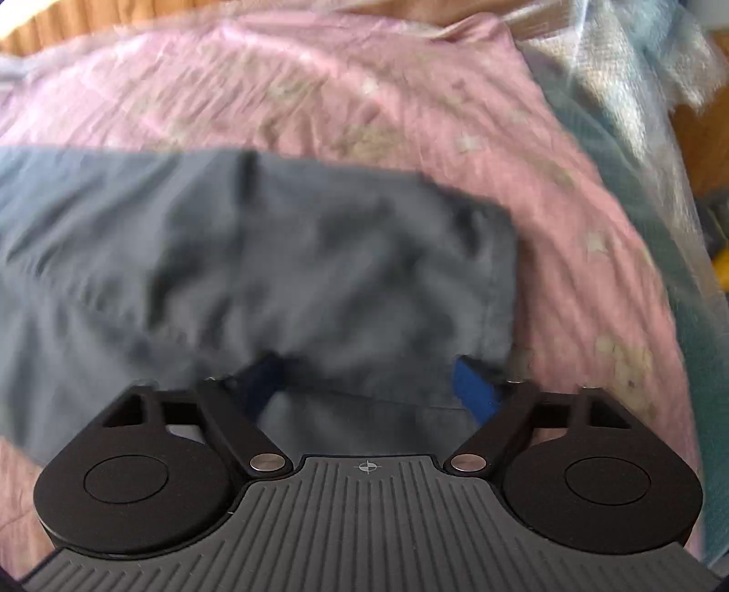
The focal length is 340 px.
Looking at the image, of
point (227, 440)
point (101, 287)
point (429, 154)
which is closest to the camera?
point (227, 440)

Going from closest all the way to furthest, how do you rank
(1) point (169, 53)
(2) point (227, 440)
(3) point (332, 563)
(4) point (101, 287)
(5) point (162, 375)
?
(3) point (332, 563) → (2) point (227, 440) → (5) point (162, 375) → (4) point (101, 287) → (1) point (169, 53)

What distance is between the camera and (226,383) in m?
0.089

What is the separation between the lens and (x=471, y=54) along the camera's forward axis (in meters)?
0.418

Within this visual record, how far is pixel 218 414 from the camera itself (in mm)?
70

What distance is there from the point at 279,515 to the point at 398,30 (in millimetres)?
596

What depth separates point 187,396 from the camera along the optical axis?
77 mm

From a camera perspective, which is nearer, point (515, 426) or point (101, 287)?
point (515, 426)

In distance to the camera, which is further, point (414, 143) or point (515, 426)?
point (414, 143)

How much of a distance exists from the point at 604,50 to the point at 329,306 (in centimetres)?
56.9

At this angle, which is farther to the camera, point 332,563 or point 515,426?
point 515,426

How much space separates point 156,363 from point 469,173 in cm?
25.4

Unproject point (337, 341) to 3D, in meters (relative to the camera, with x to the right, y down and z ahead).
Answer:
(-0.014, 0.024, 0.135)

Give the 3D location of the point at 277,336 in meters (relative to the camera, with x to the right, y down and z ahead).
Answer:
(-0.040, 0.022, 0.135)

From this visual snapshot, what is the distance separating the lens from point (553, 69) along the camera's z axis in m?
0.419

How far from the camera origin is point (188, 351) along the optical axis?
0.433 ft

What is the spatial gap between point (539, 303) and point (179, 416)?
0.649 ft

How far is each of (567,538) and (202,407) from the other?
0.083 m

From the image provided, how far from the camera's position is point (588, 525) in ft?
0.112

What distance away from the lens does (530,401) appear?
0.251 ft

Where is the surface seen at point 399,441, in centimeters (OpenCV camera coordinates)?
(1.0, 6.0, 11.8)

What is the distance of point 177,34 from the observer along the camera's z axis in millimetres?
401

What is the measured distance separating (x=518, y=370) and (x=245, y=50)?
1.773ft
